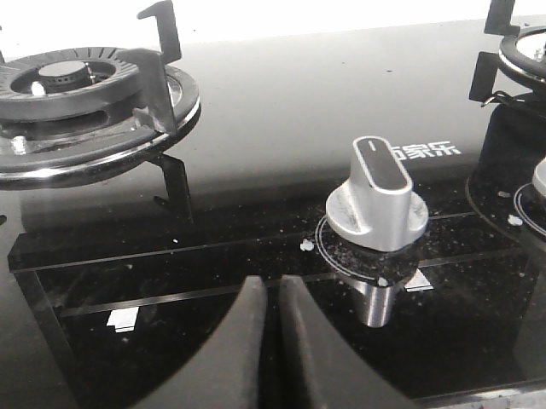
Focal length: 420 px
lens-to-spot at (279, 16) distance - 54.9 centimeters.
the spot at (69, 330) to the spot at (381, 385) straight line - 13.1 centimeters.
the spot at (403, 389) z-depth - 13.2 centimeters.
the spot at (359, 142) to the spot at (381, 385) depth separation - 11.7 centimeters.
